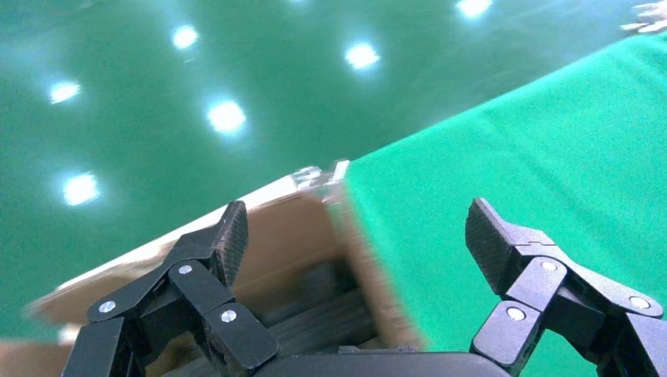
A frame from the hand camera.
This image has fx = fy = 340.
The camera sees the point at x=550, y=124 at a depth of 49.8 centimeters.
The point at x=296, y=74 has a depth from the camera of 57.6 centimeters.
The point at x=550, y=124 and the point at x=501, y=193 are 14.2 centimeters apart.
The photo places the point at x=489, y=39 at a depth of 57.7 centimeters.
